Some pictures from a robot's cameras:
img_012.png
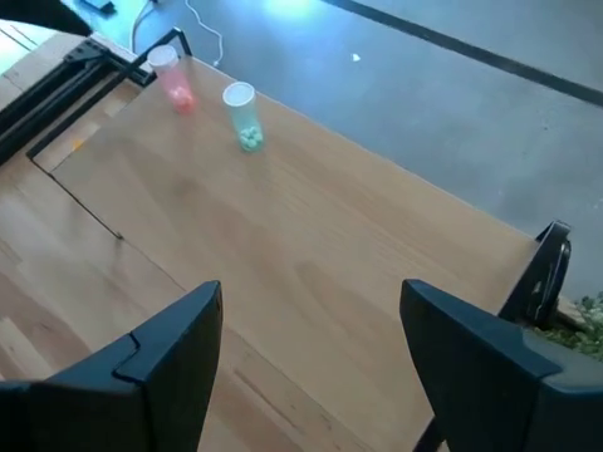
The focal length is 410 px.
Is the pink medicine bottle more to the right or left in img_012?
left
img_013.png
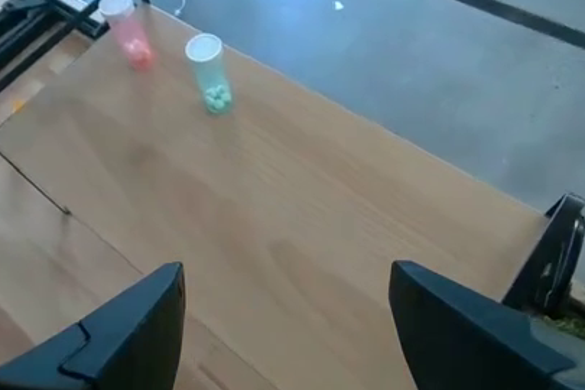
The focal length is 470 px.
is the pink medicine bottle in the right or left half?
left
